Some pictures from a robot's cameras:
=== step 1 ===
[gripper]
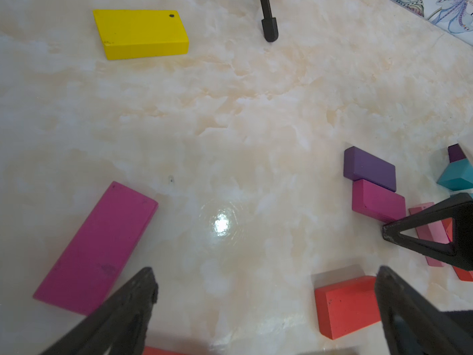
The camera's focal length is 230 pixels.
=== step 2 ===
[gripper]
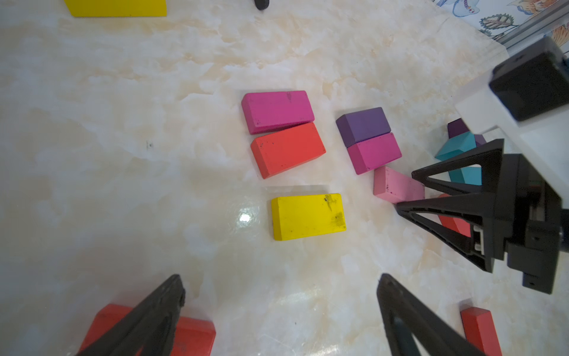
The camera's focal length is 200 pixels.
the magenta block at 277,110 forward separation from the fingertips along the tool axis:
0.110 m
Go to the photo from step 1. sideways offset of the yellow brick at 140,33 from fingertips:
0.094 m left
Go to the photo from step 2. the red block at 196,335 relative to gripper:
0.047 m left, 0.036 m down, 0.002 m back
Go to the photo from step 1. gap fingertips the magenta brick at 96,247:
0.097 m
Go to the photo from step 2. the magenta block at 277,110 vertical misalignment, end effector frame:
0.056 m up
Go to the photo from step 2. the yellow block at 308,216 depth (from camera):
0.155 m
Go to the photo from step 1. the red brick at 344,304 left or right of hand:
Right
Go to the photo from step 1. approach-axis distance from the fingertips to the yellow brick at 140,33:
0.125 m
